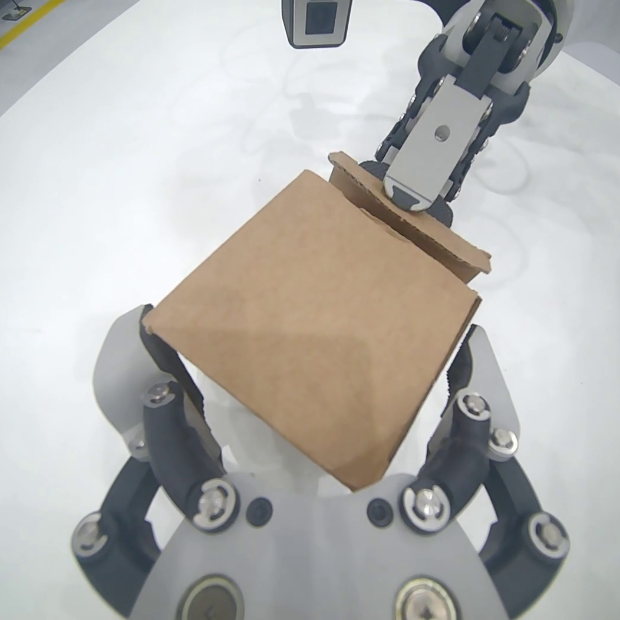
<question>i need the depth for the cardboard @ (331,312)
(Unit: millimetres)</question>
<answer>Approximately 96 mm.</answer>
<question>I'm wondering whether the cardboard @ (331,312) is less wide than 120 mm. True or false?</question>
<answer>true</answer>
